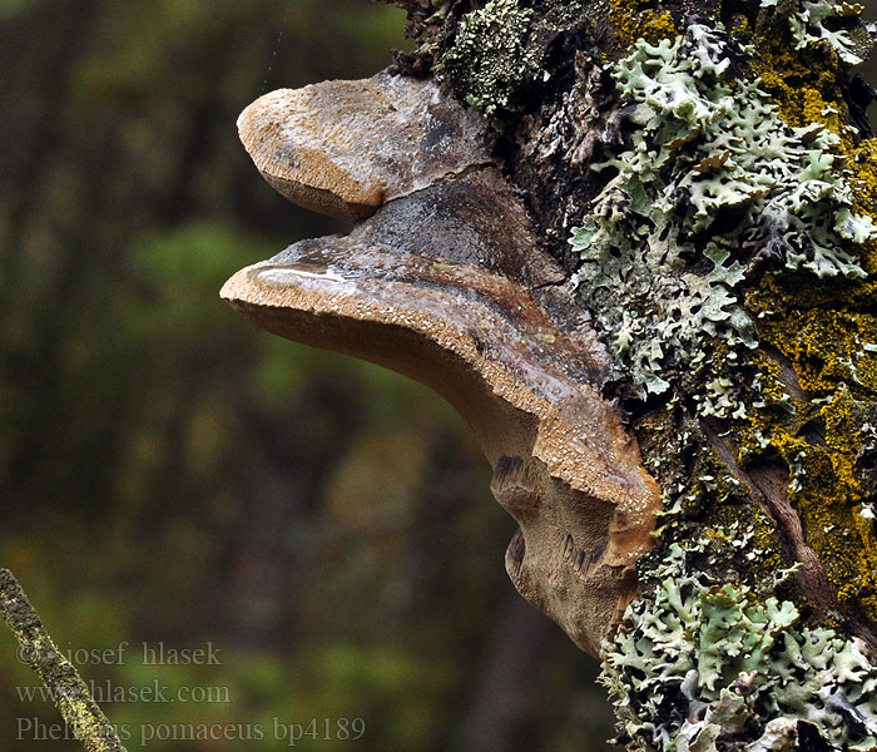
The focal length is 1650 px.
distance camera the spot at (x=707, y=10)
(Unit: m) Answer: The camera sees the spot at (x=707, y=10) at a depth of 0.197 metres.
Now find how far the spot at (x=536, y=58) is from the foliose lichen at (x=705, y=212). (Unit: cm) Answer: Between the foliose lichen at (x=705, y=212) and the spot at (x=536, y=58), the distance is 3.0 centimetres.
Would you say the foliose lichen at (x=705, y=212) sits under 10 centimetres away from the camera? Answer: No.
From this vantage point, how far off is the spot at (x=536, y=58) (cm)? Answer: The spot at (x=536, y=58) appears at a camera distance of 20.0 centimetres.
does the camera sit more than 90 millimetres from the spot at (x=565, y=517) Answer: Yes.
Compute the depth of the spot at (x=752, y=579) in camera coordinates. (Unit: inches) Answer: The camera sees the spot at (x=752, y=579) at a depth of 7.2 inches.
